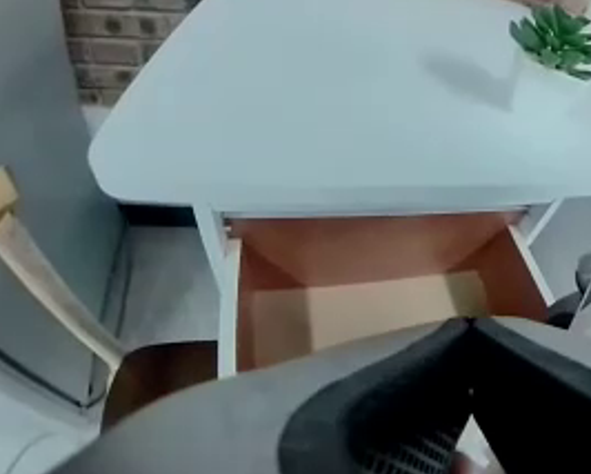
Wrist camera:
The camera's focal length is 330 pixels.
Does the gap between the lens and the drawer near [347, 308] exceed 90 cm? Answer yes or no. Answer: No
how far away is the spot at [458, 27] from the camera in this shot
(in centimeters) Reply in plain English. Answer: The spot at [458, 27] sits 32 cm from the camera.
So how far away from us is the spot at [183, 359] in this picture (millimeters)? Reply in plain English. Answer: The estimated depth of the spot at [183, 359] from the camera is 418 mm.
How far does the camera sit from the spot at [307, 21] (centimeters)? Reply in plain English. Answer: The spot at [307, 21] sits 27 cm from the camera.
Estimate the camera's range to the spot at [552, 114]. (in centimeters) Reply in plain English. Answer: In camera coordinates, the spot at [552, 114] has a depth of 19 cm.
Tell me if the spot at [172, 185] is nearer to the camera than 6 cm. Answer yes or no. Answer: No
